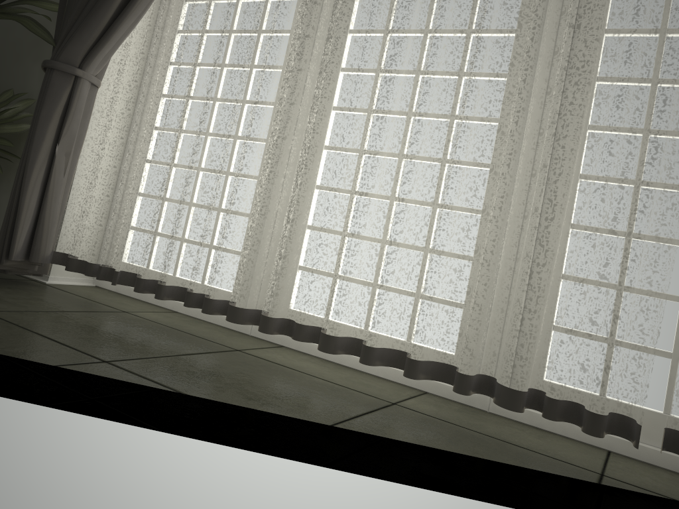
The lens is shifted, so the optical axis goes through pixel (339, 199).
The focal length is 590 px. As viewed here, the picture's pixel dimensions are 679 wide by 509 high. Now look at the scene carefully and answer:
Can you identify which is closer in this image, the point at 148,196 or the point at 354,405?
the point at 354,405

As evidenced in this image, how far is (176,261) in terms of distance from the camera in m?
2.27

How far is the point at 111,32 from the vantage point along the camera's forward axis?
242 centimetres

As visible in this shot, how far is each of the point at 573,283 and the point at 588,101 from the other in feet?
1.66

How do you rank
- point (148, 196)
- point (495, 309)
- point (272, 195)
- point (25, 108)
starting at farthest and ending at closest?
point (25, 108), point (148, 196), point (272, 195), point (495, 309)

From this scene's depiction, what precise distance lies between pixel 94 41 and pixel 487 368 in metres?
1.99

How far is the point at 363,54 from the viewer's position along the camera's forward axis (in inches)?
80.0

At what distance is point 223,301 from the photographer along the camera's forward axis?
2.17m

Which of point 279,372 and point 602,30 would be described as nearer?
point 602,30

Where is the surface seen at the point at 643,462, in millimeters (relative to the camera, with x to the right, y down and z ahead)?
(886, 769, 1706)

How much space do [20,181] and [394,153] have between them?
1.53 m

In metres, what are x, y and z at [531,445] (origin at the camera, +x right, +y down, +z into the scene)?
(0.54, 0.69, 1.64)

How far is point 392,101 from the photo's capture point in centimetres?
192

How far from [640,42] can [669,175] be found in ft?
1.24

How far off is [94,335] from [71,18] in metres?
1.34

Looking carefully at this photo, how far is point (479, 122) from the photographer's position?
71.9 inches

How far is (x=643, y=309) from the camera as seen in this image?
5.09 ft

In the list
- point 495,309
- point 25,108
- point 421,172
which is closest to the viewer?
point 495,309

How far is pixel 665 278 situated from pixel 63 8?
2.65 meters

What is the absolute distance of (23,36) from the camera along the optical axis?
10.3ft

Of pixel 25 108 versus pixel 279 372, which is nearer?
pixel 279 372

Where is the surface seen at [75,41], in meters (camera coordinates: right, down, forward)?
(-1.09, -0.65, 2.40)

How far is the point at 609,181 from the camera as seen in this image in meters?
1.60
